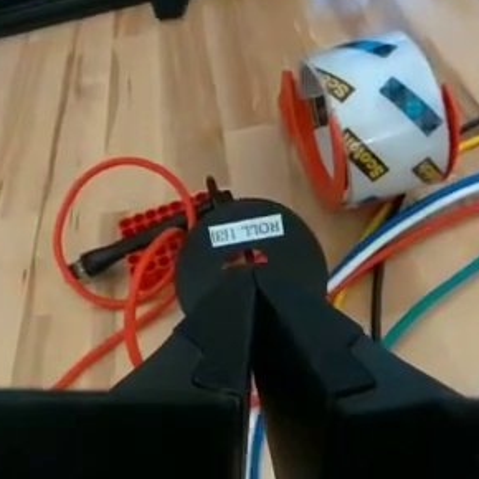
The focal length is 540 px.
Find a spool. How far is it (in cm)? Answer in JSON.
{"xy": [365, 104], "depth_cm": 23.9}
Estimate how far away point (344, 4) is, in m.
0.457
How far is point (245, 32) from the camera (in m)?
0.460
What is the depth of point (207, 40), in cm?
46.5
